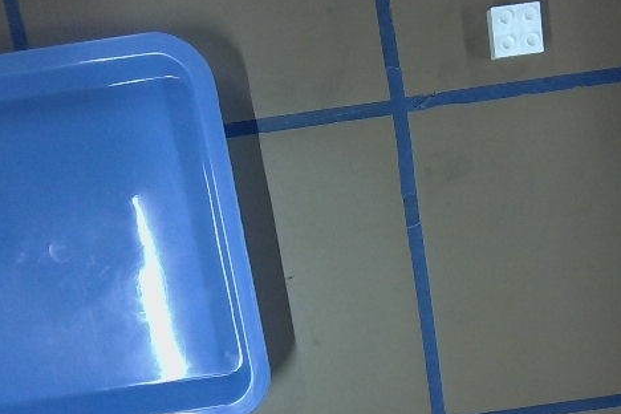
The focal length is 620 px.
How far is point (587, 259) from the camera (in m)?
0.444
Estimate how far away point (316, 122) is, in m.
0.422
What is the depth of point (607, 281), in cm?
44.8
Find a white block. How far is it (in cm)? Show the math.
Location: (514, 23)
Edge pixels: (488, 33), (542, 26)
Size in pixels = √((542 − 488)² + (33 − 26)²) = 54 px
True size ≈ 3.5 cm
Depth = focal length × true size / size in pixels = 620 × 3.5 / 54 = 40.2 cm
